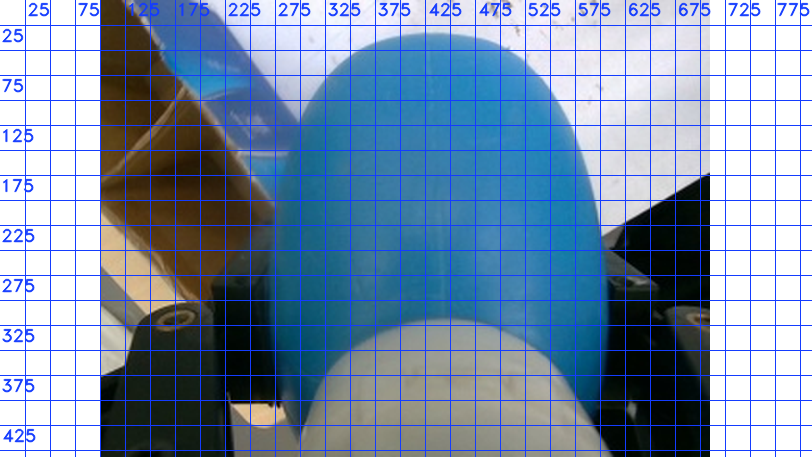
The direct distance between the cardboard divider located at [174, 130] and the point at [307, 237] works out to 9.6 inches.
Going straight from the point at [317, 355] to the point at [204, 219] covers 12.2 inches.
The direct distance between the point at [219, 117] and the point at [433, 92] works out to 8.0 inches.
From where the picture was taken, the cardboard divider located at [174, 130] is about 10.3 inches away.
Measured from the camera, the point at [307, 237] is 2.8 inches away.
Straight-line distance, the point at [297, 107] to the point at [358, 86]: 13.0 inches.
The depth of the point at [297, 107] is 15.1 inches.
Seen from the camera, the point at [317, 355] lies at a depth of 2.6 inches.
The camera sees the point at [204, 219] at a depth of 13.1 inches.
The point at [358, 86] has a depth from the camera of 3.1 inches.
